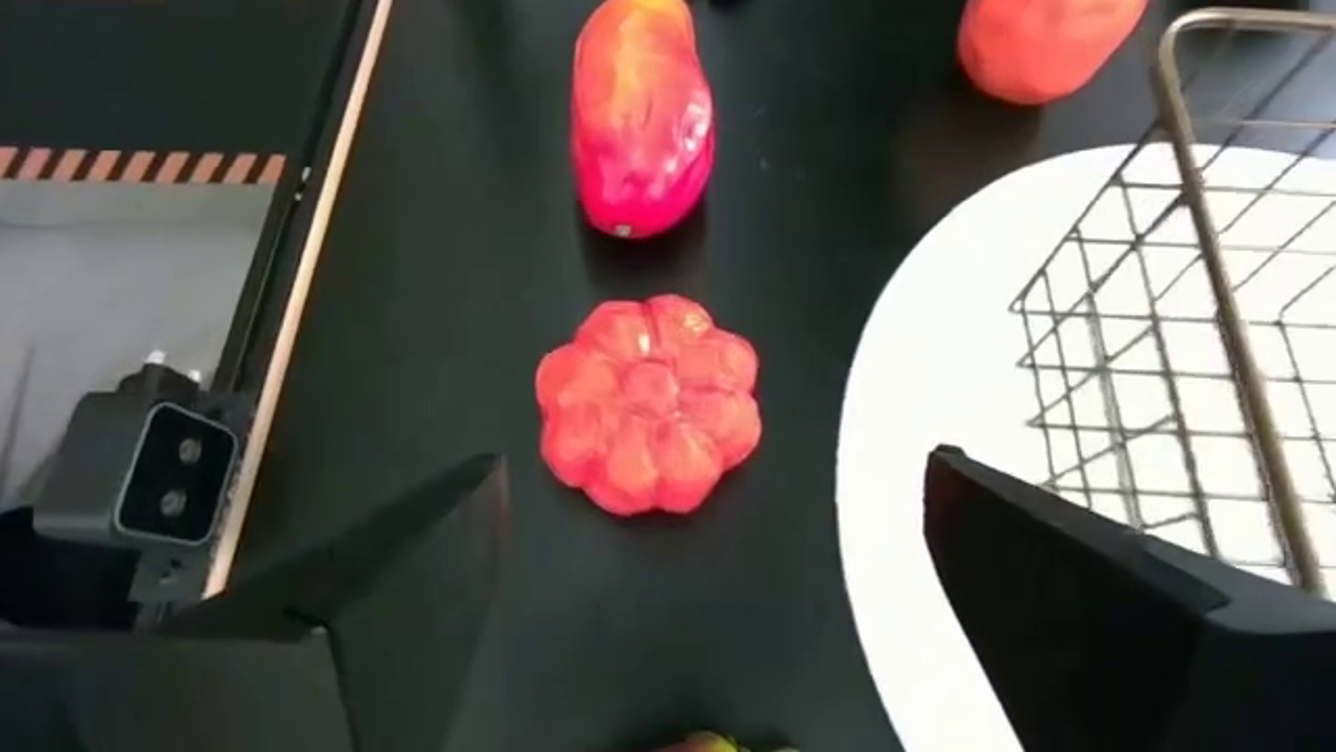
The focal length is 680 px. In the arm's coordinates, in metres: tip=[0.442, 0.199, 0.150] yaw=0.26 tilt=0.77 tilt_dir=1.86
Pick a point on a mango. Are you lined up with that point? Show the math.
Mango: at (641, 113)
Going straight down, the gripper lands at: (704, 586)
Gap right in the image ≈ -0.023 m
Gap up in the image ≈ 0.164 m
Image right, in the arm's axes = (cos(yaw), sin(yaw)) = (cos(0.26), sin(0.26)) = (0.966, 0.257)
Image up, in the arm's axes = (-sin(yaw), cos(yaw)) = (-0.257, 0.966)
Move = gap right × image right + gap up × image up = -0.023 × (0.966, 0.257) + 0.164 × (-0.257, 0.966) = (-0.064, 0.153) m
New position = tip + move = (0.442, 0.199) + (-0.064, 0.153) = (0.378, 0.352) m
Distance to move = √((-0.064)² + 0.153²) = 0.166 m
Lined up (within 0.02 m)? 0.166 ≥ 0.02, so no
